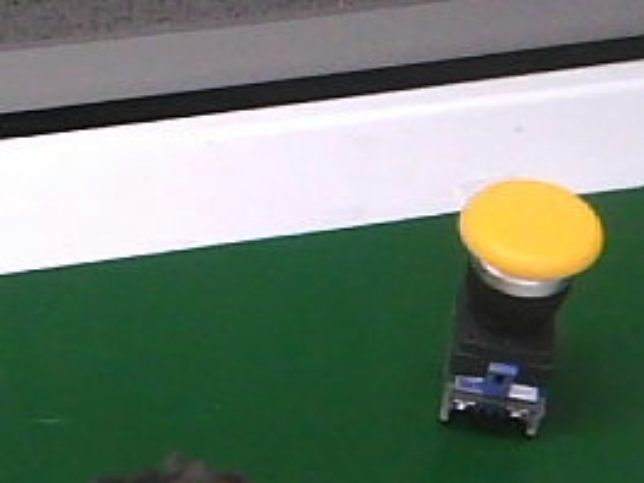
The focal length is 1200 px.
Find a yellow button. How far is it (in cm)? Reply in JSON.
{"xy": [530, 229], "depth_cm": 33.2}
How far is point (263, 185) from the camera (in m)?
0.57
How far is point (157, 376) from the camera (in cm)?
39.5
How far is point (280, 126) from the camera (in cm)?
59.9
